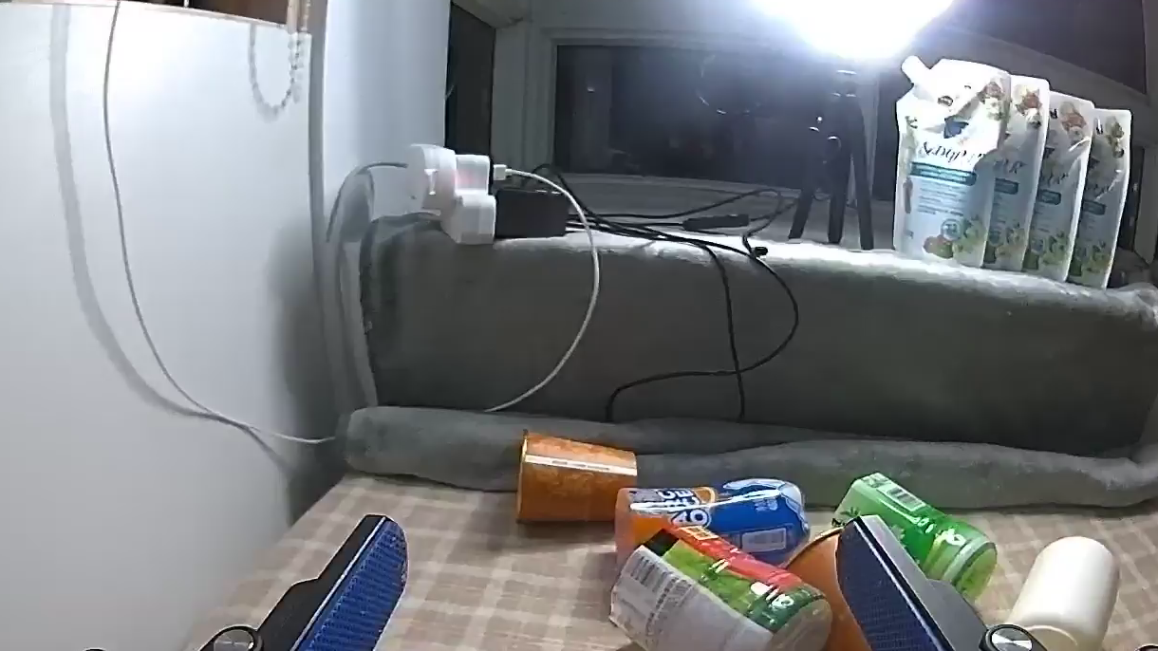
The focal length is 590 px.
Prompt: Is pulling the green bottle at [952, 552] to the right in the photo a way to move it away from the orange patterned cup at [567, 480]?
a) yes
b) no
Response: a

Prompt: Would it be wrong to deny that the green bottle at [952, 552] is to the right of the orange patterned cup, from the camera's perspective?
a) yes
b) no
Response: a

